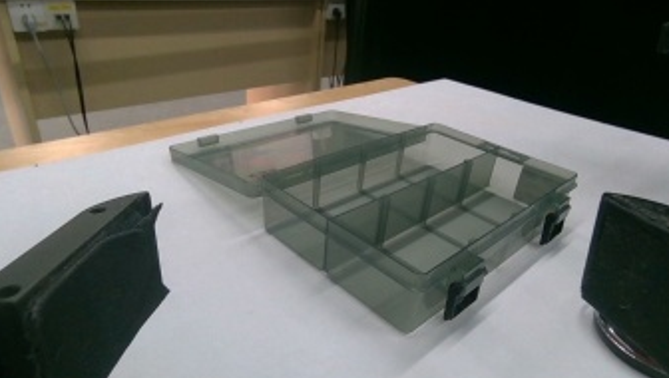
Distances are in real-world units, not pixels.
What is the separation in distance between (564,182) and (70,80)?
1497 mm

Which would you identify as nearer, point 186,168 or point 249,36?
point 186,168

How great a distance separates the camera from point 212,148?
1.321 feet

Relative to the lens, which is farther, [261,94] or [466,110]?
[261,94]

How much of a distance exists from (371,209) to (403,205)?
37 millimetres

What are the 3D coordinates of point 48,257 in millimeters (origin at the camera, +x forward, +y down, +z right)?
(64, 10, -44)

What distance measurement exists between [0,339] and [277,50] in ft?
5.841

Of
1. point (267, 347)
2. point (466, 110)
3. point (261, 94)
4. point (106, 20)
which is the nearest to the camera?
point (267, 347)

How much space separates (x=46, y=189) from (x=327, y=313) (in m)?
0.244

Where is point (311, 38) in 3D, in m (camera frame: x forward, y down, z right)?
(1.797, -0.619, -0.096)

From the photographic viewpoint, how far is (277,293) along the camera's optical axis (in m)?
0.245

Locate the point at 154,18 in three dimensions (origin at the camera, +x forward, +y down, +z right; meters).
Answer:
(1.430, -0.565, -0.599)

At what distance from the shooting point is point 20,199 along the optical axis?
30.9 cm

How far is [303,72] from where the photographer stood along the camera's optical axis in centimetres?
184.5

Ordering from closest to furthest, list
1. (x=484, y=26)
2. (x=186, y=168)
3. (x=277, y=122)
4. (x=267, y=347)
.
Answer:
(x=267, y=347)
(x=186, y=168)
(x=277, y=122)
(x=484, y=26)

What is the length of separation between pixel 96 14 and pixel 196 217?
1335 millimetres

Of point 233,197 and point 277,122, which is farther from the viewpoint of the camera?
point 277,122

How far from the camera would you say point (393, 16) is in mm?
1162

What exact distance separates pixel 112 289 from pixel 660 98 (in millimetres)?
883

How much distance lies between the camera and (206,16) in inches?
59.90

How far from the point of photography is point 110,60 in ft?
4.605

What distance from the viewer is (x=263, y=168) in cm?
38.1

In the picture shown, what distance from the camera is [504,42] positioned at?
0.934 metres
